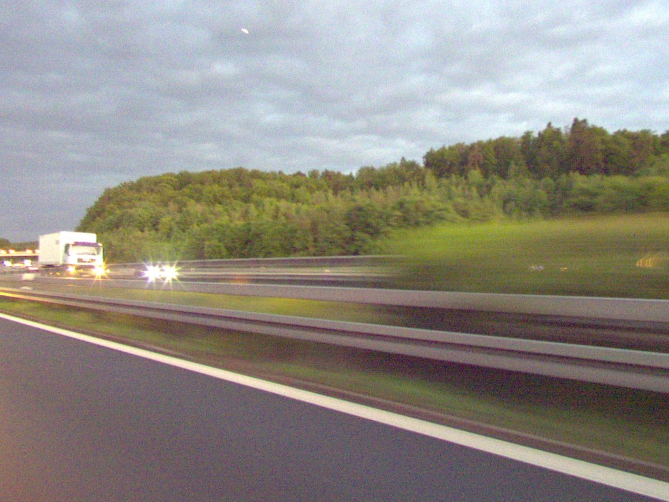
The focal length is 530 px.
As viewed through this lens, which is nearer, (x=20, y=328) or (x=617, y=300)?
(x=617, y=300)

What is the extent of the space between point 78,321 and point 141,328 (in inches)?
97.0

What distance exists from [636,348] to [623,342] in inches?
40.6

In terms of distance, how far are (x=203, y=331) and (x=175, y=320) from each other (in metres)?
0.56

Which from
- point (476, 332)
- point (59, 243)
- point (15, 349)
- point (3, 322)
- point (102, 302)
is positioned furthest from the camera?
point (59, 243)

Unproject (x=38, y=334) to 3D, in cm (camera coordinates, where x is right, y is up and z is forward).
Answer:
(-659, -182, 1257)

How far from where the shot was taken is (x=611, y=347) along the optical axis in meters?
6.54

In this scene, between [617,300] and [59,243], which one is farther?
[59,243]

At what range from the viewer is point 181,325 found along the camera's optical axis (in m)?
11.1

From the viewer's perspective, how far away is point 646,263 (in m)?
4.75

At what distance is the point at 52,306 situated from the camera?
59.0 ft

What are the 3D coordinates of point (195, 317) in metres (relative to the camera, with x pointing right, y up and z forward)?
(-2.48, -1.17, 9.89)

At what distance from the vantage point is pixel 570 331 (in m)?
6.55

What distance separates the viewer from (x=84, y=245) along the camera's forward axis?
4673cm

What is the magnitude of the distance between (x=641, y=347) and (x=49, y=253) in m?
50.4

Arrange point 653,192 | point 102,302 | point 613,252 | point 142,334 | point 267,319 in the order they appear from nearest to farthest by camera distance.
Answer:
point 613,252 < point 267,319 < point 142,334 < point 102,302 < point 653,192

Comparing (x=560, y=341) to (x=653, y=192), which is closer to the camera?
(x=560, y=341)

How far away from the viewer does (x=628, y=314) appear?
4332 millimetres

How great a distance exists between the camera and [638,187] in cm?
6137

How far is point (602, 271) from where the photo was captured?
4.79 meters

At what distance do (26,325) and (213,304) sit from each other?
7.71m

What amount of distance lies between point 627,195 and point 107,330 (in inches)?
2593

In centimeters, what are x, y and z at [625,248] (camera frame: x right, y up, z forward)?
(312, 3, 535)
